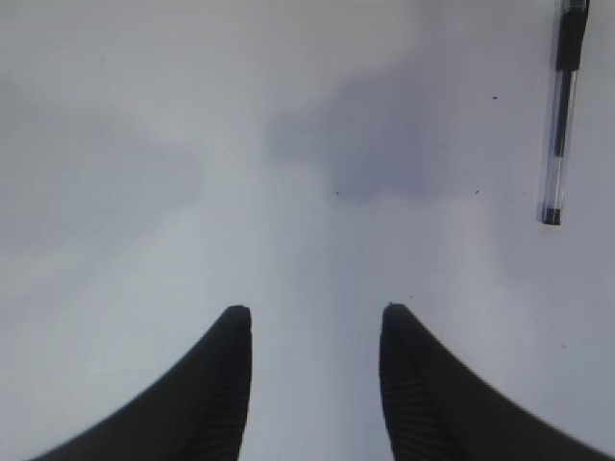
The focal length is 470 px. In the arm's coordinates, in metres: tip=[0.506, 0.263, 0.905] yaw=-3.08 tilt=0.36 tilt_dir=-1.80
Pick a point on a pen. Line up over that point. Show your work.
Pen: pixel (564, 90)
Spot straight below the gripper: (285, 269)
Error right in the picture ≈ 0.151 m
Error up in the picture ≈ 0.098 m
Picture right, in the arm's axes = (cos(yaw), sin(yaw)) = (cos(-3.08), sin(-3.08)) = (-0.998, -0.062)
Picture up, in the arm's axes = (-sin(yaw), cos(yaw)) = (0.062, -0.998)
Move = error right · picture right + error up · picture up = 0.151 · (-0.998, -0.062) + 0.098 · (0.062, -0.998) = (-0.145, -0.107) m
Target = tip + move = (0.506, 0.263) + (-0.145, -0.107) = (0.361, 0.156) m
Distance to move = √((-0.145)² + (-0.107)²) = 0.180 m
Lined up before the move (within 0.02 m)? 0.180 ≥ 0.02, so no
